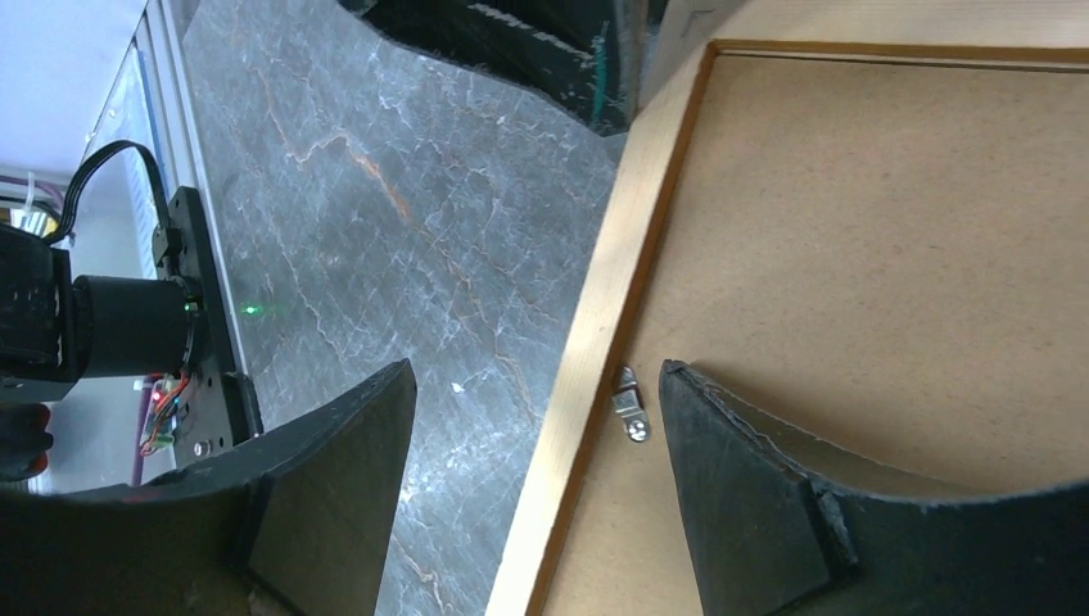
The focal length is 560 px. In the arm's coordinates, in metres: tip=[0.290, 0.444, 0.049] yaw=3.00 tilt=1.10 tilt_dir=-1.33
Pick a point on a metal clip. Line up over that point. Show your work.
Metal clip: at (629, 410)
Going straight down, the gripper lands at: (578, 370)
Offset right in the picture ≈ 0.014 m
Offset up in the picture ≈ -0.011 m
Picture right, in the arm's axes = (cos(yaw), sin(yaw)) = (cos(3.00), sin(3.00)) = (-0.990, 0.141)
Picture up, in the arm's axes = (-sin(yaw), cos(yaw)) = (-0.141, -0.990)
Move = offset right × picture right + offset up × picture up = 0.014 × (-0.990, 0.141) + (-0.011) × (-0.141, -0.990) = (-0.012, 0.013) m
New position = tip + move = (0.290, 0.444) + (-0.012, 0.013) = (0.278, 0.457) m
Length of the move = √((-0.012)² + 0.013²) = 0.018 m
Lined up before moving (within 0.02 m)? 0.018 < 0.02, so yes
